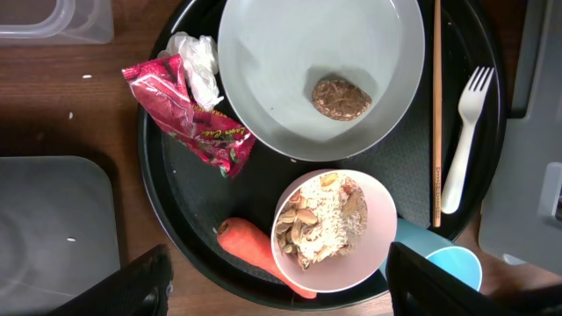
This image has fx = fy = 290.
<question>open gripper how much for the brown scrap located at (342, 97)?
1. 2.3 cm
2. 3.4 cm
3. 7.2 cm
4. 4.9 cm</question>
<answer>4</answer>
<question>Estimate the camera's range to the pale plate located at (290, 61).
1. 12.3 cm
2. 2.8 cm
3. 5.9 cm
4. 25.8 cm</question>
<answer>4</answer>
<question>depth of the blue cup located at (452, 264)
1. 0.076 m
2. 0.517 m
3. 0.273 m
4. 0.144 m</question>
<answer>3</answer>
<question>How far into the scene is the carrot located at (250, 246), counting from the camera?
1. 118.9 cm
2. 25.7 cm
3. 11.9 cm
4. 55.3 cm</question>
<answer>2</answer>
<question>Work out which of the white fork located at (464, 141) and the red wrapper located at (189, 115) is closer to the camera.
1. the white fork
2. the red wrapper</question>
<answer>2</answer>
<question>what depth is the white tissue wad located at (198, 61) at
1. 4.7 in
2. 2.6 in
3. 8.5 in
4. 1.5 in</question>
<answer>3</answer>
